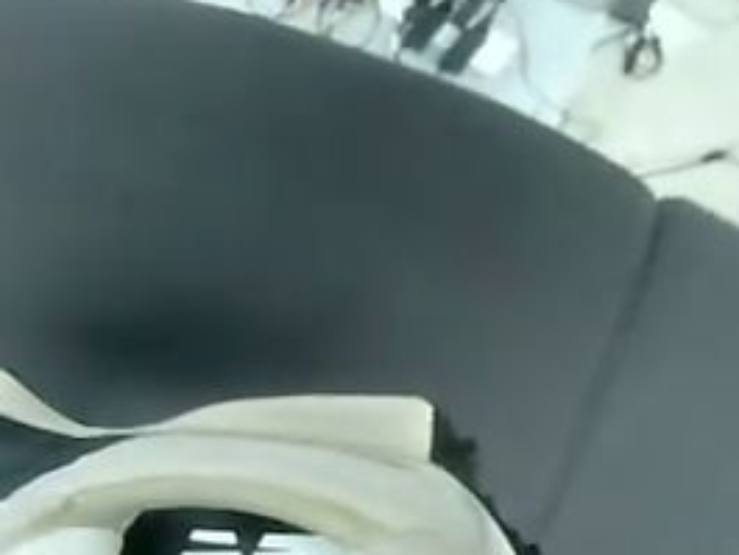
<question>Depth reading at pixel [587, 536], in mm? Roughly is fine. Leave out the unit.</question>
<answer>392</answer>
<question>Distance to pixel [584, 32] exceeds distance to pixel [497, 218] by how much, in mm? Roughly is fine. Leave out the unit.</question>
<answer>689</answer>
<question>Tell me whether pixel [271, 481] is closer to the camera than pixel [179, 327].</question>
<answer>yes</answer>
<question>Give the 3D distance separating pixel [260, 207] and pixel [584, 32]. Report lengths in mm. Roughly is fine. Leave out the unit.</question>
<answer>967</answer>
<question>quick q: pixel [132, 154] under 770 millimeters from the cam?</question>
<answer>yes</answer>
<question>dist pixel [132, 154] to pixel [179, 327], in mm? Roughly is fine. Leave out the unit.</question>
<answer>134</answer>
